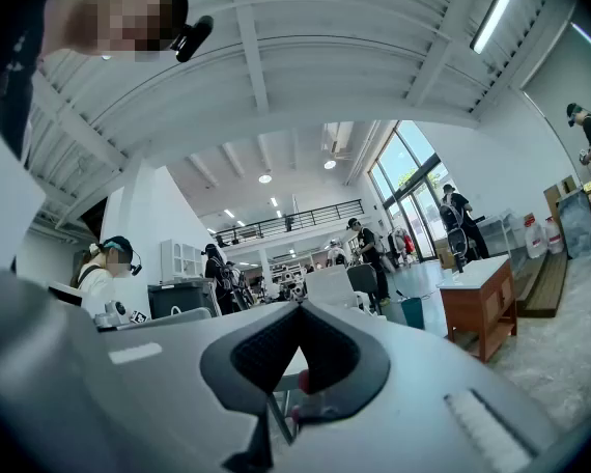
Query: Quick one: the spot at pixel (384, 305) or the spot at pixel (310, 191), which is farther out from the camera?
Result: The spot at pixel (310, 191) is further away.
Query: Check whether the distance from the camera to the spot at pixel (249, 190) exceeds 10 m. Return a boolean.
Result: False
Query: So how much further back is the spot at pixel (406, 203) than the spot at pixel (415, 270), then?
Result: By about 0.83 m.
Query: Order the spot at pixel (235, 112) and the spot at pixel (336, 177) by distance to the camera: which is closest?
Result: The spot at pixel (235, 112).
